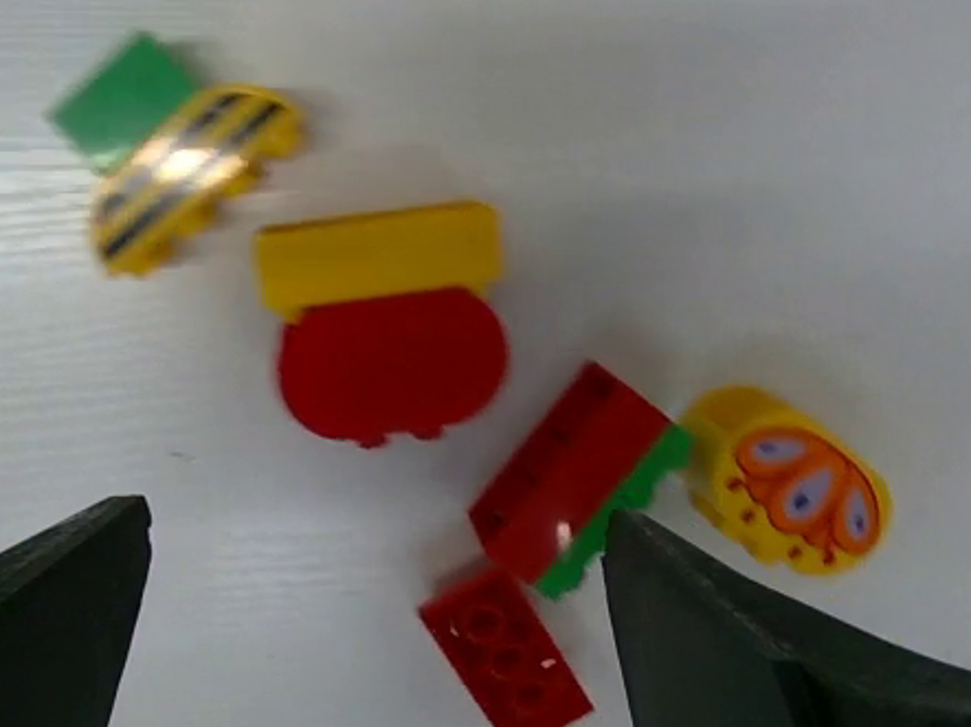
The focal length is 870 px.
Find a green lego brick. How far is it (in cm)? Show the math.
Pixel: (139, 86)
Opposite edges: (75, 146), (174, 55)
Size in pixels = √((174 - 75)² + (146 - 55)²) = 134 px
Physical size ≈ 3.2 cm
Depth = focal length · physical size / size in pixels = 870 · 3.2 / 134 = 20.8 cm
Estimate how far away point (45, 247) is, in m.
0.243
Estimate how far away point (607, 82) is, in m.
0.245
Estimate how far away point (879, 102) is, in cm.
25.4
